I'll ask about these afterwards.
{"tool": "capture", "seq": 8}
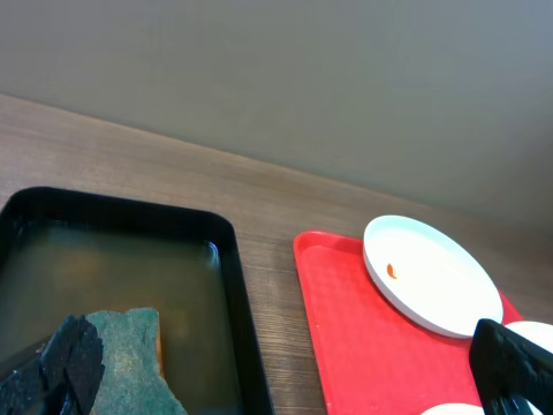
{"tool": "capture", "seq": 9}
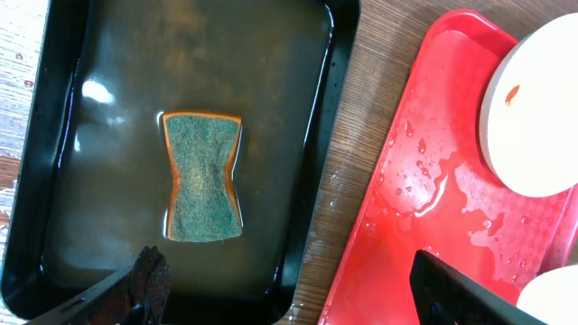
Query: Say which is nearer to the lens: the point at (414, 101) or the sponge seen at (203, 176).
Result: the sponge seen at (203, 176)
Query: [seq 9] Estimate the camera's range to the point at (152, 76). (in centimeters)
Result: 21 cm
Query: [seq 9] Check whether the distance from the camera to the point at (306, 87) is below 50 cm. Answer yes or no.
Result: yes
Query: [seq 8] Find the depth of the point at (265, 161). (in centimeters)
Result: 63 cm
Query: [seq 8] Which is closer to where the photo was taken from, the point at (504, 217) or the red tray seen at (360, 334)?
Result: the red tray seen at (360, 334)
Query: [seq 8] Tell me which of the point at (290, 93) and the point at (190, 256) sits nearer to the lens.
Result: the point at (190, 256)
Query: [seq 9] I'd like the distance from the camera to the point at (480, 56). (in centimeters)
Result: 30 cm
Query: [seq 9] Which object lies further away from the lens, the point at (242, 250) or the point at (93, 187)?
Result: the point at (242, 250)
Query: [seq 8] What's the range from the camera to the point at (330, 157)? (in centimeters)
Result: 65 cm
